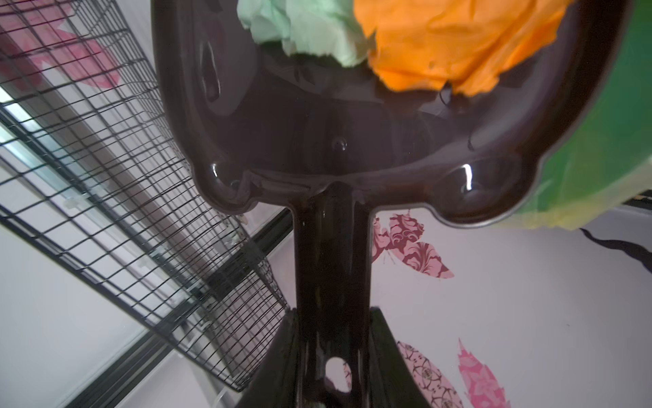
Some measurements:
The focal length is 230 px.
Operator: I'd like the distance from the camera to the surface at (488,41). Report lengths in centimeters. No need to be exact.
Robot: 6 centimeters
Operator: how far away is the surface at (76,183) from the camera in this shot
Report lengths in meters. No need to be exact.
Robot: 0.23 meters
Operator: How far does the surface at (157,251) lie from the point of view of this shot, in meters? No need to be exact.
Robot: 0.29 meters
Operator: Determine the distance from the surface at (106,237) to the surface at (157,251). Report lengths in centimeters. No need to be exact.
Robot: 5 centimeters
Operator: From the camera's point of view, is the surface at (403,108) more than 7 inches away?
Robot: no
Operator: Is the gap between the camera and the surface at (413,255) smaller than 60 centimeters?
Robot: yes
